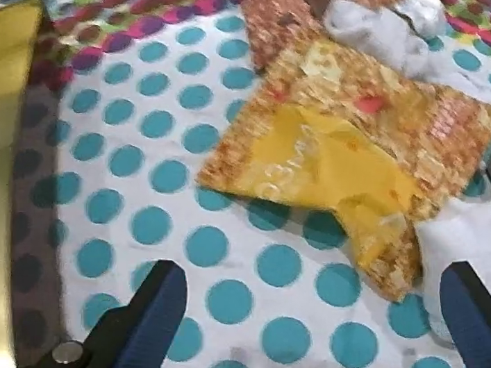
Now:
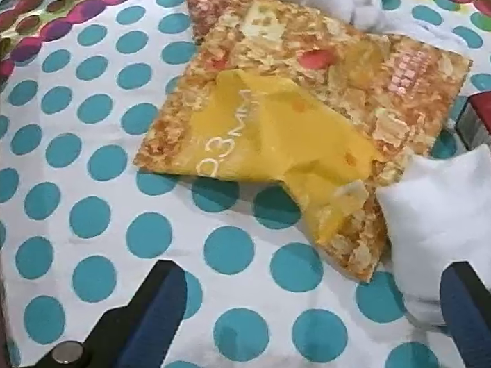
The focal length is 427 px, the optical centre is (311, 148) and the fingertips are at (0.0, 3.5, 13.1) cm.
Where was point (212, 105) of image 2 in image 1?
[272, 134]
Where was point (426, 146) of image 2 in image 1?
[460, 187]
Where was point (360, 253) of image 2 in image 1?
[395, 276]
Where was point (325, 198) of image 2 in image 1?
[371, 227]
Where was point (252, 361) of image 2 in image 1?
[293, 364]
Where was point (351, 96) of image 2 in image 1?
[398, 138]
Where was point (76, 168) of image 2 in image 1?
[137, 178]
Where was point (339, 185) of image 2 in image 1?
[383, 216]
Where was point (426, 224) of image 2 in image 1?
[455, 256]
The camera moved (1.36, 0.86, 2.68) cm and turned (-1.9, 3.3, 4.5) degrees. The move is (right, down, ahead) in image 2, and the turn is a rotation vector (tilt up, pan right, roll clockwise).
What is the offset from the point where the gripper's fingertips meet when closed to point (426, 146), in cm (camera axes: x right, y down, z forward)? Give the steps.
Match in image 1: (460, 187)
Lens distortion: too large to triangulate
Depth ≈ 19.7 cm
Right of the camera ≈ 5.5 cm
Down from the camera ≈ -0.1 cm
From the fingertips = (right, down, depth) − fingertips = (5.5, -0.1, 19.7) − (0.0, 3.5, 13.1) = (5.5, -3.6, 6.6) cm
Between the fingers? no
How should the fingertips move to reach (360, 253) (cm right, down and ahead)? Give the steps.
Match in image 1: (395, 276)
Lens distortion: too large to triangulate
Depth ≈ 18.4 cm
Right of the camera = (x − centre x) × depth ÷ focal length = (360 − 311) × 18.4 ÷ 427 = 2.1 cm
Down from the camera = (y − centre y) × depth ÷ focal length = (253 − 148) × 18.4 ÷ 427 = 4.5 cm
From the fingertips = (right, down, depth) − fingertips = (2.1, 4.5, 18.4) − (0.0, 3.5, 13.1) = (2.1, 1.0, 5.3) cm
Between the fingers? no
